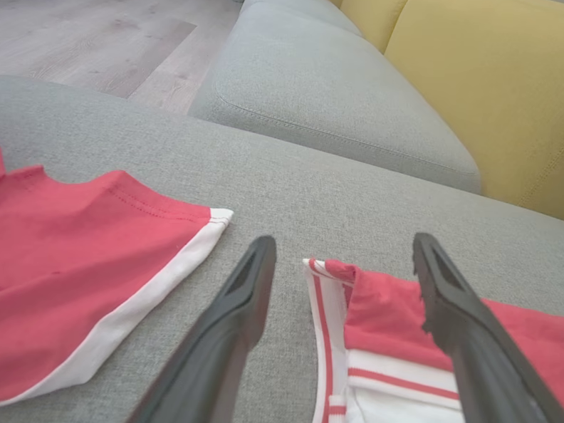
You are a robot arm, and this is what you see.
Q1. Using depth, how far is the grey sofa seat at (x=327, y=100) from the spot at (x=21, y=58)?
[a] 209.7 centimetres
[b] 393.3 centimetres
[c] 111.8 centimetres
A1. [c]

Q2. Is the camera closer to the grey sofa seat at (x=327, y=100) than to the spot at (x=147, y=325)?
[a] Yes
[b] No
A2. [b]

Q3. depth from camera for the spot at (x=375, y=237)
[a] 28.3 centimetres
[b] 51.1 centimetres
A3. [a]

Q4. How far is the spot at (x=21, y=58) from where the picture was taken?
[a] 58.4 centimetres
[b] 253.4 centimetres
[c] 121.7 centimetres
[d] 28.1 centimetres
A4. [c]

